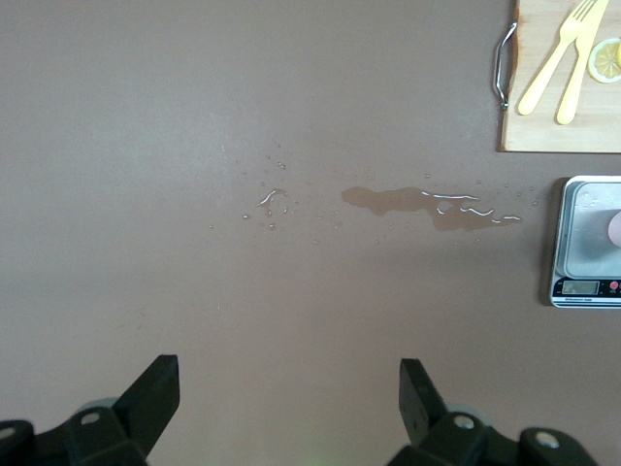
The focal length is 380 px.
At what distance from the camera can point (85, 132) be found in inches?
22.22

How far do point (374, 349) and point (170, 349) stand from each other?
13.47 inches

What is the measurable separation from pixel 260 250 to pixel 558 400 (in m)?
0.56

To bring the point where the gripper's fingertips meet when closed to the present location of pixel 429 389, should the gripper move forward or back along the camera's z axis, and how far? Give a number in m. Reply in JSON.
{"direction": "back", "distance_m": 0.039}

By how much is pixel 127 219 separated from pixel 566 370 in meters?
0.76

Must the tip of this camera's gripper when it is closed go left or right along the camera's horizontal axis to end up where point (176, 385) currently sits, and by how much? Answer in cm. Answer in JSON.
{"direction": "left", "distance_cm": 4.5}

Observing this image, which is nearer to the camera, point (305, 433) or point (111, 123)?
point (111, 123)

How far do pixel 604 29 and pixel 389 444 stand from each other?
2.334 ft

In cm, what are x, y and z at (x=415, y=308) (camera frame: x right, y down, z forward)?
(16.6, 11.5, 60.9)

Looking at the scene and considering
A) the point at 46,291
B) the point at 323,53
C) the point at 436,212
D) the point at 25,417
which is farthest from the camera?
the point at 25,417

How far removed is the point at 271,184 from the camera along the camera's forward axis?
1.885 ft

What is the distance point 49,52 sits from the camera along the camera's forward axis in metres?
0.54

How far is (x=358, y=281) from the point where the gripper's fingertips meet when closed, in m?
0.45

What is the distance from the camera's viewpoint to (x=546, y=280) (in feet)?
1.95

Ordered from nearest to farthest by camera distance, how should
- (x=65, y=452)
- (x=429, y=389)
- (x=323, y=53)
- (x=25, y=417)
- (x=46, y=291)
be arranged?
(x=65, y=452)
(x=429, y=389)
(x=323, y=53)
(x=46, y=291)
(x=25, y=417)

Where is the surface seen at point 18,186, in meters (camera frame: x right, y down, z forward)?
(-0.460, -0.079, 0.582)

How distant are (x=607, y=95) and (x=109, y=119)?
2.367ft

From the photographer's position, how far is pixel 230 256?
598mm

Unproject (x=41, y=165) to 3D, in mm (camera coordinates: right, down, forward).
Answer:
(-420, -111, 575)

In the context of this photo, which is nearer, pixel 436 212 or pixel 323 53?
pixel 323 53

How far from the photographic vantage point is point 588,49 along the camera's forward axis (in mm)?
512

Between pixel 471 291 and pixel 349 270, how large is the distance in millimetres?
198

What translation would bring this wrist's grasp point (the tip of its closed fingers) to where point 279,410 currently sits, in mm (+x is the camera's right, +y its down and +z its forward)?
(-48, 237, 484)

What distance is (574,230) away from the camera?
541mm

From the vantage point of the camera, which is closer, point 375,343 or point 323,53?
point 323,53

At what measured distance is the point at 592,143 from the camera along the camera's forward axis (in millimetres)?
541

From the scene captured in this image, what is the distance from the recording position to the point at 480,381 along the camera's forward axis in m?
0.63
